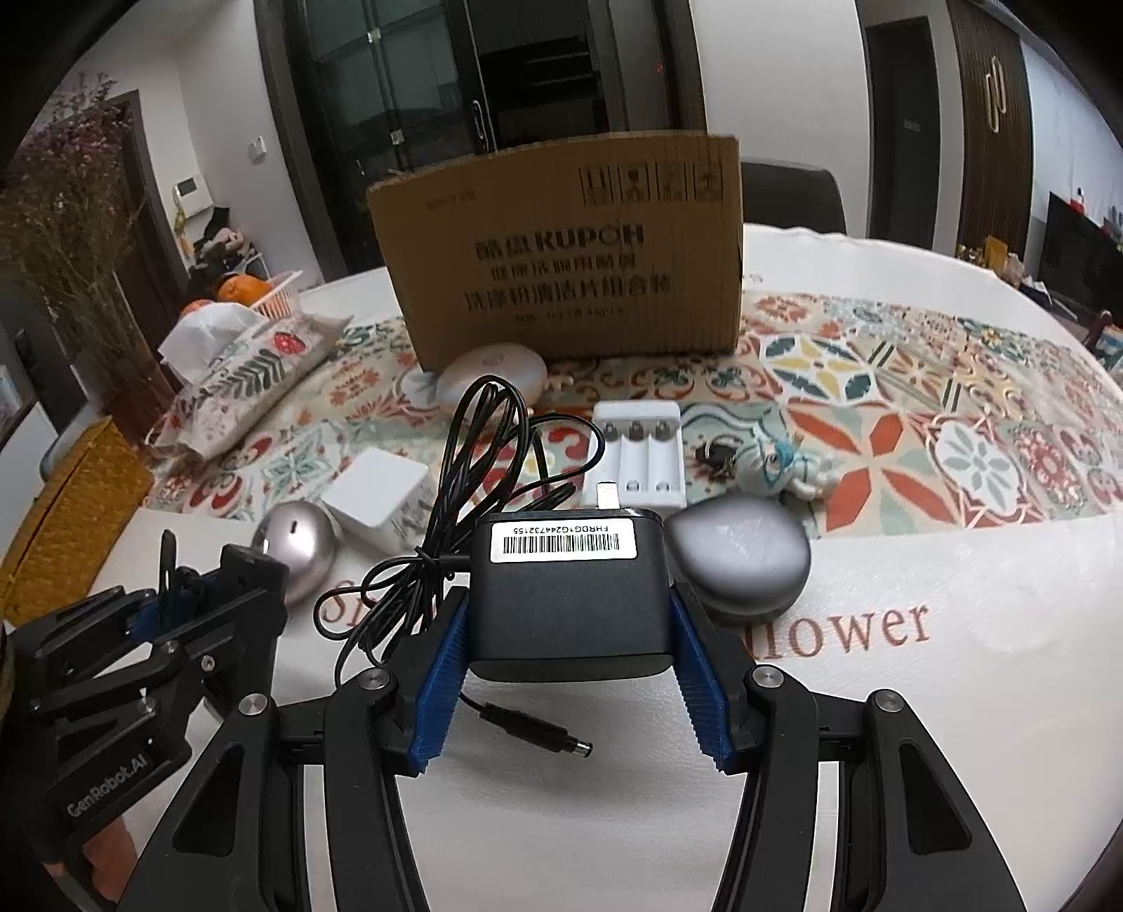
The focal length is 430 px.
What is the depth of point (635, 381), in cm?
27.1
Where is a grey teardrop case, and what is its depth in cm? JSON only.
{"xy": [738, 555], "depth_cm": 14.3}
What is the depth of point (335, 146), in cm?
115.0
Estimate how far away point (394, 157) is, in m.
1.21
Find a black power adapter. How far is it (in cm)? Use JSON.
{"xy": [569, 590], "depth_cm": 10.0}
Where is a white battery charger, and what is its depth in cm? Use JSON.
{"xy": [643, 453], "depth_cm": 21.3}
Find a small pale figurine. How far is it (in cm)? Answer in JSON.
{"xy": [787, 471], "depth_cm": 17.2}
